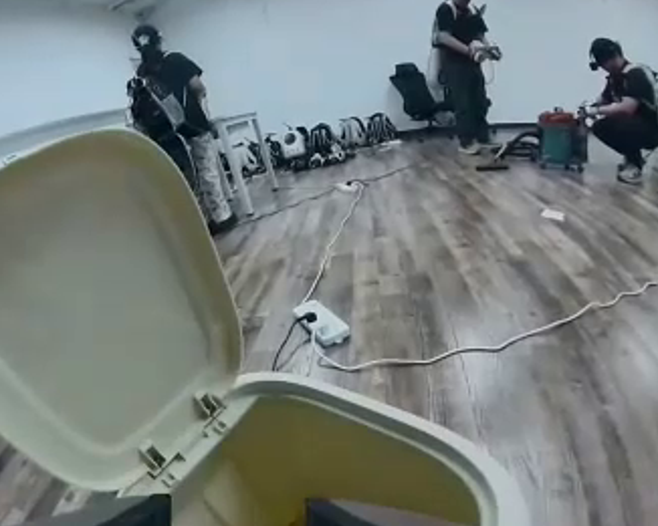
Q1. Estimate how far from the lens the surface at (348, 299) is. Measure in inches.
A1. 46.7 in

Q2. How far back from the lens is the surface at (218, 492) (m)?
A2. 0.223 m

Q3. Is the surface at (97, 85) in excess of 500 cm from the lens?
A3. nope

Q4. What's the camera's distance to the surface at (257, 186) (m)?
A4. 3.697 m

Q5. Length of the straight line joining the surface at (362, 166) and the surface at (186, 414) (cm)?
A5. 347.9 cm

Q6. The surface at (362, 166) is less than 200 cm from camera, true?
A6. nope

